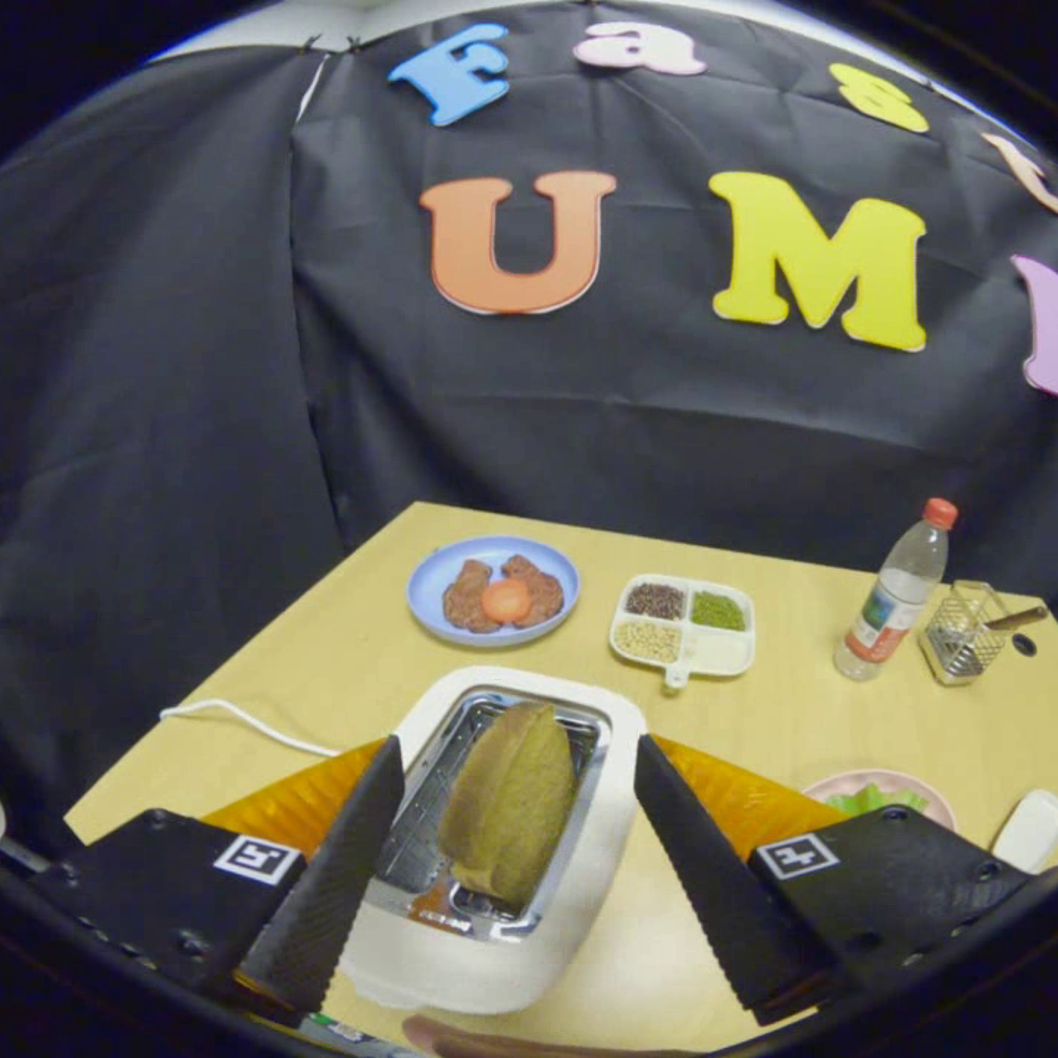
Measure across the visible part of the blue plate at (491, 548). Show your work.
Actual span ≈ 20.1 cm
Edges: (407, 592), (579, 592)
Span in pixels = 579 - 407 = 172 px
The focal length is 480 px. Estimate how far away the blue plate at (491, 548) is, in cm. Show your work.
Distance from the camera = focal length · actual span / span in pixels = 480 · 20.1 / 172 = 56.1 cm
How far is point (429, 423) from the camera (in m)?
0.77
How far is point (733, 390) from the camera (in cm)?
64.4
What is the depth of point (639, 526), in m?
0.80
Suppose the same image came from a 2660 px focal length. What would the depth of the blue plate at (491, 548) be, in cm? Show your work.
Distance from the camera = focal length · actual span / span in pixels = 2660 · 20.1 / 172 = 310.8 cm
